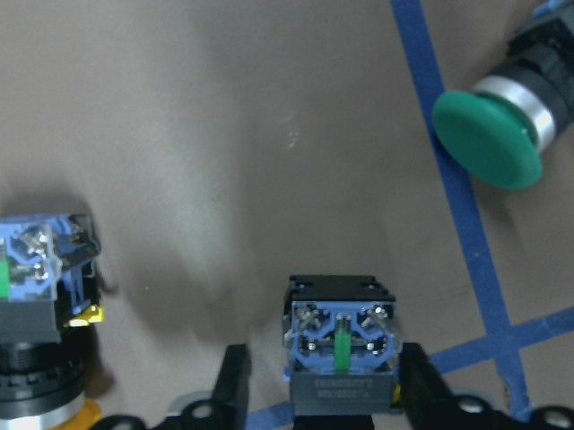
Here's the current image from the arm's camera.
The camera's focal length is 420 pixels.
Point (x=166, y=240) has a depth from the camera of 151 millimetres.
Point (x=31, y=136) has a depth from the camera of 144 millimetres.
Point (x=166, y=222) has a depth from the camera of 150 millimetres.
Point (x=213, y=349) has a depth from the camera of 158 millimetres.
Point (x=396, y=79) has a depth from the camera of 146 millimetres.
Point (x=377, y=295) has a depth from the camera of 136 millimetres.
